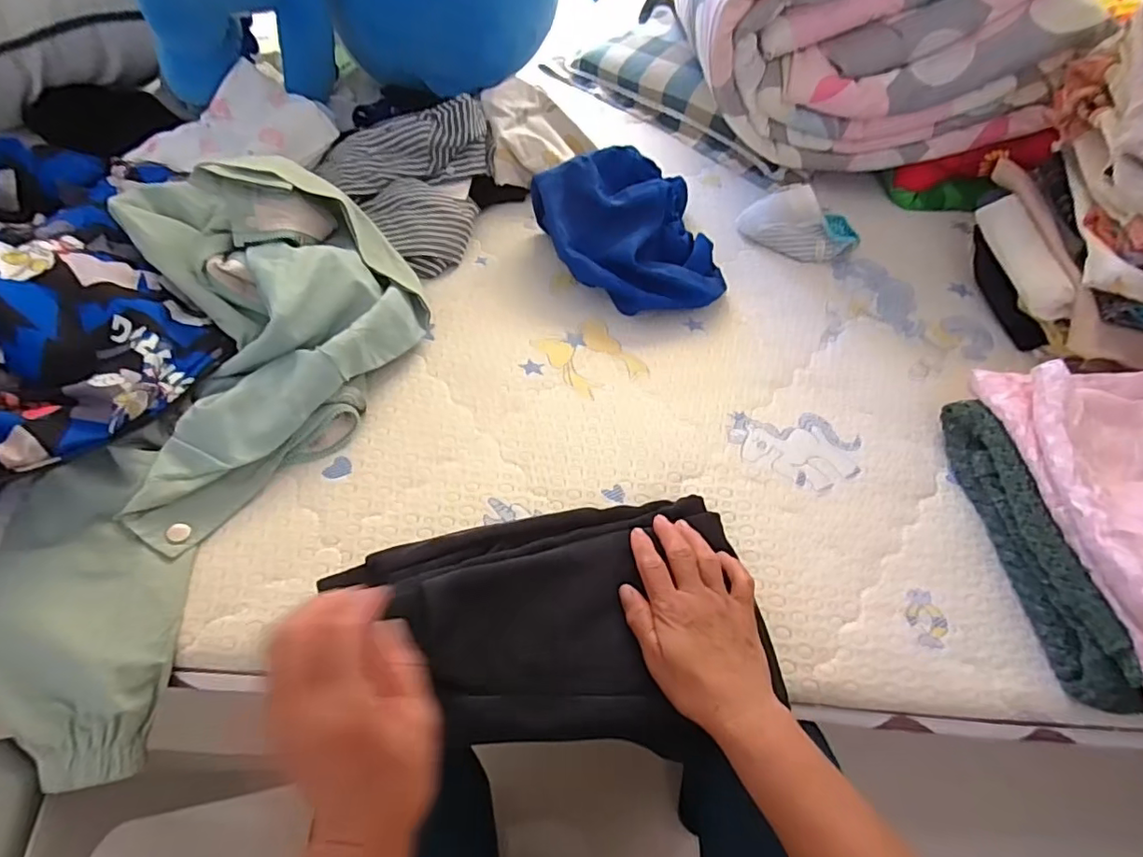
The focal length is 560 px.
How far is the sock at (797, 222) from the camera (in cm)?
79.5
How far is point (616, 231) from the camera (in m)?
0.668
